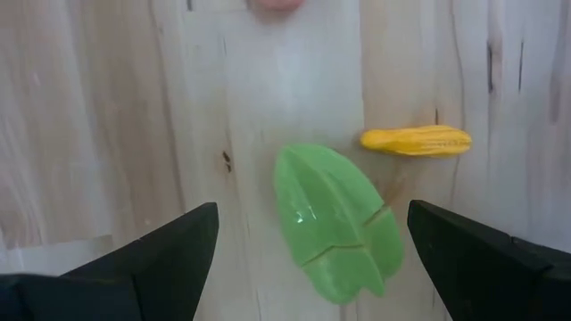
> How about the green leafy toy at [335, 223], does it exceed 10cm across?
No.
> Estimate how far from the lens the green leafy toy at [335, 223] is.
Its depth is about 12.6cm.
